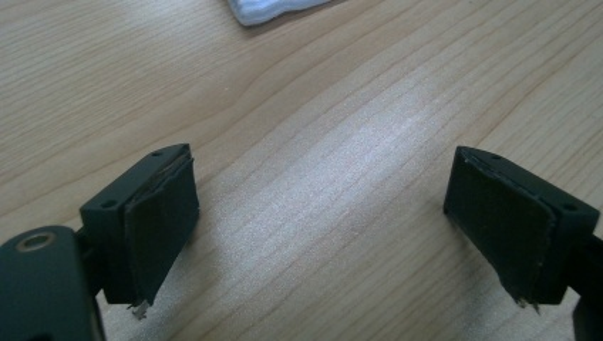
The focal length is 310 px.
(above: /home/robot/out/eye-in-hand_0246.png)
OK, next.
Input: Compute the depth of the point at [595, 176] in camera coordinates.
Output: 4.4 inches
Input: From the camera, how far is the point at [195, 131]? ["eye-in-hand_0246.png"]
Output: 4.5 inches
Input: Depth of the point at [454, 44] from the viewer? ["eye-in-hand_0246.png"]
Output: 5.3 inches
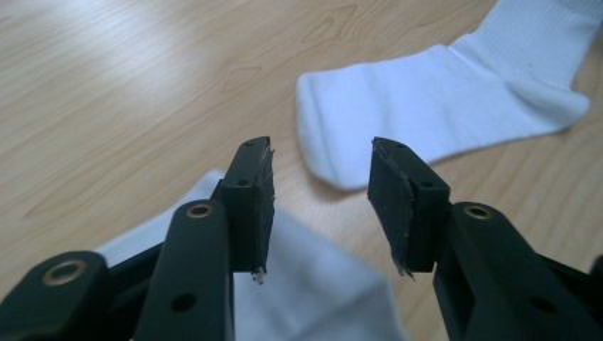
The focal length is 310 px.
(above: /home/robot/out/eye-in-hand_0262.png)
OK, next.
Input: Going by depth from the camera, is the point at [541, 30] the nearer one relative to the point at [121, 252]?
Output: no
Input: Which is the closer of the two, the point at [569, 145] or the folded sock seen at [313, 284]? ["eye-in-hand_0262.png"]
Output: the folded sock seen at [313, 284]
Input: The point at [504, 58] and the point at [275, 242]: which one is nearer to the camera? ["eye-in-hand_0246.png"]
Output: the point at [275, 242]
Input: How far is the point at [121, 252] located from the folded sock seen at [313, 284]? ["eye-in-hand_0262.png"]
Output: 3.7 inches
